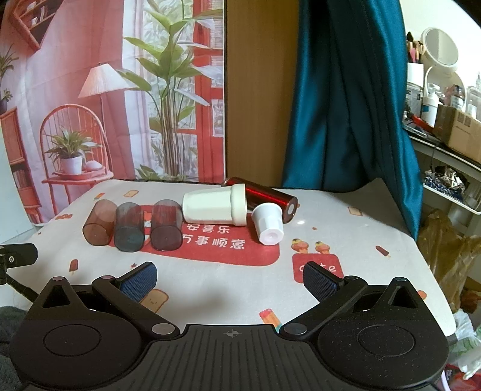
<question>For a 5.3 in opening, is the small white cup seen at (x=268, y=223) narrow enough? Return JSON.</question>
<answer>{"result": true}</answer>
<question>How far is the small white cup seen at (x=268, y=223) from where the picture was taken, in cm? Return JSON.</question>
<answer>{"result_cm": 41.9}</answer>
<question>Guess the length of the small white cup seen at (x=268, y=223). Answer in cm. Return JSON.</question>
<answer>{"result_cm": 8.5}</answer>
